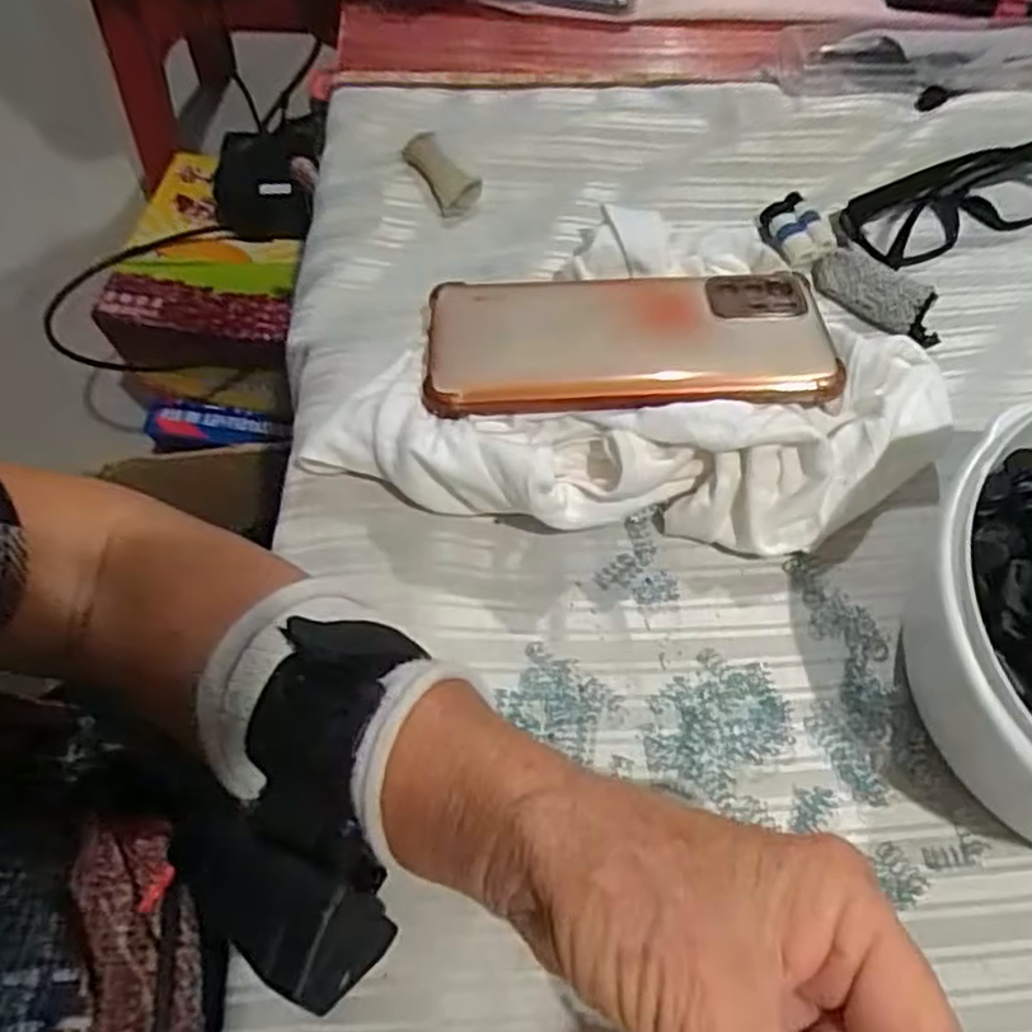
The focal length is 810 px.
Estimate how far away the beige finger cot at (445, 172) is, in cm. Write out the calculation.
Edges: (418, 134), (470, 211)
Real span ≈ 4.6 cm
Span in pixels = √((470 - 418)² + (211 - 134)²) = 93 px
Distance from the camera = focal length × real span / span in pixels = 810 × 4.6 / 93 = 40.1 cm
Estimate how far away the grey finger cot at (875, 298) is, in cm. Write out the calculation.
Edges: (810, 274), (939, 338)
Real span ≈ 6.6 cm
Span in pixels = √((939 - 810)² + (338 - 274)²) = 144 px
Distance from the camera = focal length × real span / span in pixels = 810 × 6.6 / 144 = 37.1 cm
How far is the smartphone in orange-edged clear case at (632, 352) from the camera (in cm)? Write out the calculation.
Edges: (424, 352), (831, 342)
Real span ≈ 16.6 cm
Span in pixels = √((831 - 424)² + (352 - 342)²) = 407 px
Distance from the camera = focal length × real span / span in pixels = 810 × 16.6 / 407 = 33.0 cm
